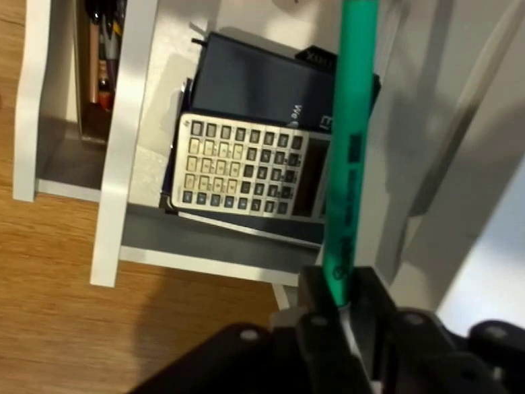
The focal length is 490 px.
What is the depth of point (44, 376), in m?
1.107
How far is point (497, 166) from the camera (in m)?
0.162
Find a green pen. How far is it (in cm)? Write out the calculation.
Location: (353, 121)
Edge pixels: (329, 150), (365, 154)
Size in the image = sqrt((365 - 329)^2 + (154 - 150)^2) = 36 px
Real size: about 1.0 cm
Distance from the camera = focal length * real size / size in the image = 490 * 1.0 / 36 = 13.6 cm
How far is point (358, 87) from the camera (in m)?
0.135
